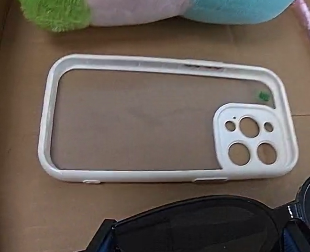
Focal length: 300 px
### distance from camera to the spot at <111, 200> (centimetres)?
about 15.3 centimetres

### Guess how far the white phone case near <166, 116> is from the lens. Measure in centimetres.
about 17.6 centimetres

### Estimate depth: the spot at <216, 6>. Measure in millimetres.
about 169 millimetres

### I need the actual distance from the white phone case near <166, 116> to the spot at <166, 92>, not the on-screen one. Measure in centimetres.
about 1.7 centimetres

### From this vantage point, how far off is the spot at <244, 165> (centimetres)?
about 16.9 centimetres

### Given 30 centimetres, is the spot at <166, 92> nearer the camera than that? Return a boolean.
true

